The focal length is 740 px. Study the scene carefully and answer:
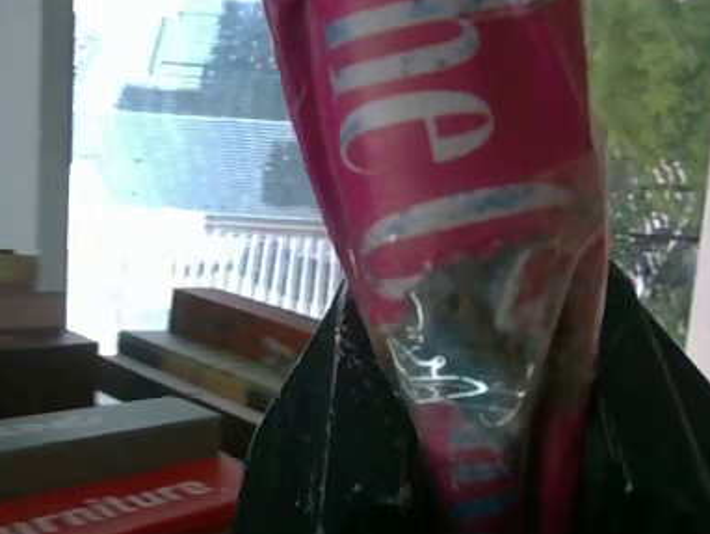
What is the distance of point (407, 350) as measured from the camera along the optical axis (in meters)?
0.061

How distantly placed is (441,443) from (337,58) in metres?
0.032

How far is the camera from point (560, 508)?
0.061 metres

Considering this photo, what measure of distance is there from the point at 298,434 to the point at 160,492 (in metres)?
0.187

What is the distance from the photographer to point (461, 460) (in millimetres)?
60

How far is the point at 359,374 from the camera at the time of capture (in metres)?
0.063

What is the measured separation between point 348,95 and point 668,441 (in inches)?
1.46

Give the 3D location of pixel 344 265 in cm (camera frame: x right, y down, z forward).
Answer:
(-0.1, 0.0, 6.5)

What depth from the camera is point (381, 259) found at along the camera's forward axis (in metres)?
0.061

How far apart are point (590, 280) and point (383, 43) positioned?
0.026m

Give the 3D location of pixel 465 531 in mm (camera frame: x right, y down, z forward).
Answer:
(9, 22, 61)

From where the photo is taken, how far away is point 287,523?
56 millimetres

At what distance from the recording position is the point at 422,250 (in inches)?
2.32

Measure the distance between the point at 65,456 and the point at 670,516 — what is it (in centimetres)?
21.2

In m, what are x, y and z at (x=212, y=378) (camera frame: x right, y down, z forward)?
(-0.073, 0.058, 0.390)

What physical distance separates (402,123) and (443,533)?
1.33 inches

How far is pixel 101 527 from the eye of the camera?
0.206 metres

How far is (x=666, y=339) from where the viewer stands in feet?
0.211
